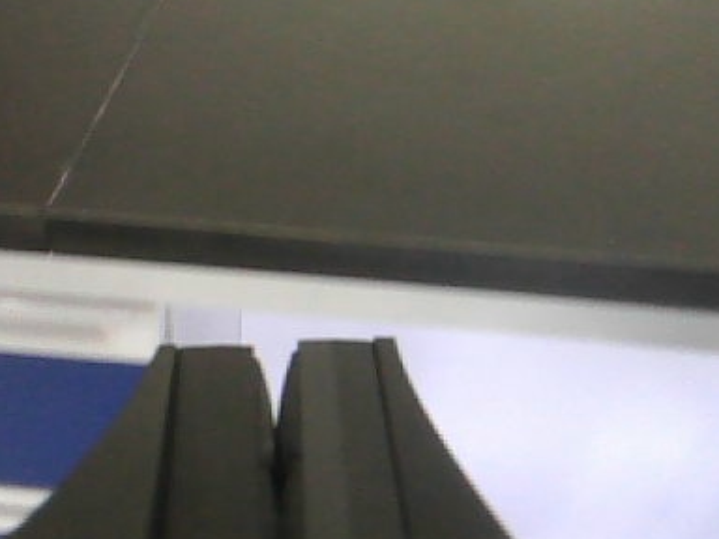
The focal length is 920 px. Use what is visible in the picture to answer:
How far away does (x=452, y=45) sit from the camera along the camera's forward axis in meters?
0.57

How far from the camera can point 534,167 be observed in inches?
18.31

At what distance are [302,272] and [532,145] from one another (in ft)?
0.48

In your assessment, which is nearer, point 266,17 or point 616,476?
point 266,17

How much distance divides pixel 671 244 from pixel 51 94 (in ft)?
1.05

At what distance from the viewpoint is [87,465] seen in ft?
0.30

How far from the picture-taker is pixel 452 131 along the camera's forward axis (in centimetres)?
48.6

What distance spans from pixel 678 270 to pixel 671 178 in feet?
0.25

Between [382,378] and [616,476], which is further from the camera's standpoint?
[616,476]

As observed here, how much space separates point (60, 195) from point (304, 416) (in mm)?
339

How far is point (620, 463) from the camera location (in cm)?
97.5

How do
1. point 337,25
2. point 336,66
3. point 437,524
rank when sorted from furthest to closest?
point 337,25, point 336,66, point 437,524

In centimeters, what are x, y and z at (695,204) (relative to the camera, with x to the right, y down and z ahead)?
(15.7, -3.1, 45.2)

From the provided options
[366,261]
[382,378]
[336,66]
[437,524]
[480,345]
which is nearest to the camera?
[437,524]

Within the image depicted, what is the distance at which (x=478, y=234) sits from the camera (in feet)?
1.36

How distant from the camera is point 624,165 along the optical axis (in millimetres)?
475

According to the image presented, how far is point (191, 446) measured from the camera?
10.1cm

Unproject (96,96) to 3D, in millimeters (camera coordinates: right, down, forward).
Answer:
(-142, -94, 486)

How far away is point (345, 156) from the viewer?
457mm

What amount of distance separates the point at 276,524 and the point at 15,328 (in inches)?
16.02

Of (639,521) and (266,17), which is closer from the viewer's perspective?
(266,17)

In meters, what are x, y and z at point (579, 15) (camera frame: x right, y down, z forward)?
(0.147, -0.170, 0.623)
